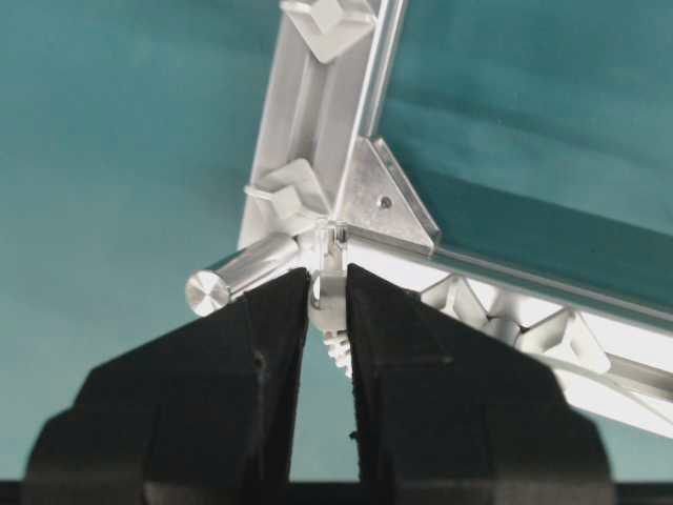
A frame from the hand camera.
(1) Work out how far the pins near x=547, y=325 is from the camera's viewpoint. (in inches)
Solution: 7.4 in.
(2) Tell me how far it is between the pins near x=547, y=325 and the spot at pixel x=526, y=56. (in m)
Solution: 0.082 m.
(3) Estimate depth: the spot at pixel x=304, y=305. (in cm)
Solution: 14.4 cm.
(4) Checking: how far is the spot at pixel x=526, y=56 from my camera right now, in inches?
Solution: 8.1 in.
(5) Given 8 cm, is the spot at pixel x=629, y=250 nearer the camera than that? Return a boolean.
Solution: False
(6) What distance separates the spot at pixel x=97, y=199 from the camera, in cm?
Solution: 26.5 cm.
